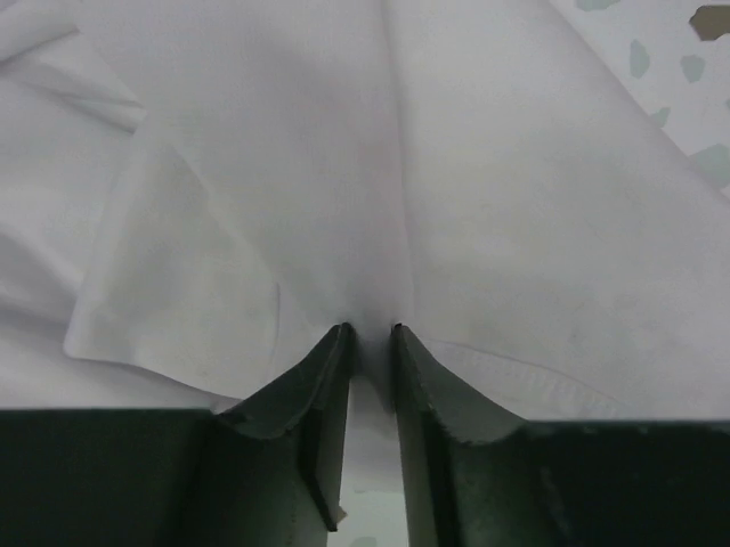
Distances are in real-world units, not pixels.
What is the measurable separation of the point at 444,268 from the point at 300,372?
8.9 cm

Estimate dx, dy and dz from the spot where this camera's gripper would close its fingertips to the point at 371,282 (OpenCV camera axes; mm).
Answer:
(0, -17, 2)

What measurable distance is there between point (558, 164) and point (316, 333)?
0.353 feet

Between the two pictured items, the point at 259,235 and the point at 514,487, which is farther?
the point at 259,235

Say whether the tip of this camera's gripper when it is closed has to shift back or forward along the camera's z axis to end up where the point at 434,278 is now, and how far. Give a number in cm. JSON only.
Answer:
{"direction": "forward", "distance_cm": 2.6}

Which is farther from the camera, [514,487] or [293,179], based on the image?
[293,179]

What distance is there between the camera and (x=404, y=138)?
0.16 meters

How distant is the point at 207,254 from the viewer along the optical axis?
0.16 meters

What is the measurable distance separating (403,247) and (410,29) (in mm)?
73

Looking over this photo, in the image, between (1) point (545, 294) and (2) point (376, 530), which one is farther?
(2) point (376, 530)

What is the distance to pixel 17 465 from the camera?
0.03 m

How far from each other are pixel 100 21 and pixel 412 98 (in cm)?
9.8

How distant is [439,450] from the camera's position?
0.07 m

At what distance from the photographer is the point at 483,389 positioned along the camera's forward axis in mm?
194

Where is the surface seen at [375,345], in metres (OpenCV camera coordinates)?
(0.001, 0.022, 0.154)

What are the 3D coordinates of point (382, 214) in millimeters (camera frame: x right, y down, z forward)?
(3, -22, 151)

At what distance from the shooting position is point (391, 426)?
0.531 feet

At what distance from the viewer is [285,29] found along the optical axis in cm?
13.3

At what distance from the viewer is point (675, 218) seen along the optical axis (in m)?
0.17

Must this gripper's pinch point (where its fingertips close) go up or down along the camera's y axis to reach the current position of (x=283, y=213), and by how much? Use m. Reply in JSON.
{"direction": "up", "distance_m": 0.040}

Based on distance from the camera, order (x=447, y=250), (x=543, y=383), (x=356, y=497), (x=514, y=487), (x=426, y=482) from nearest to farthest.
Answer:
(x=514, y=487) < (x=426, y=482) < (x=447, y=250) < (x=543, y=383) < (x=356, y=497)

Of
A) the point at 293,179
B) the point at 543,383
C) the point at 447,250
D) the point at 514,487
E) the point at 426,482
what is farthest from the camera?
the point at 543,383

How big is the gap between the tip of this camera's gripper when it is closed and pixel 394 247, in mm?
31

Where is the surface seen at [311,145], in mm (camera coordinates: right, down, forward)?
(-20, -43, 141)

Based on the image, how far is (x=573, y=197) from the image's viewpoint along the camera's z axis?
0.546 ft

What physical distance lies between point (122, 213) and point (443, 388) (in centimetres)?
12.6

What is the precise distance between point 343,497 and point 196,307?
0.12m
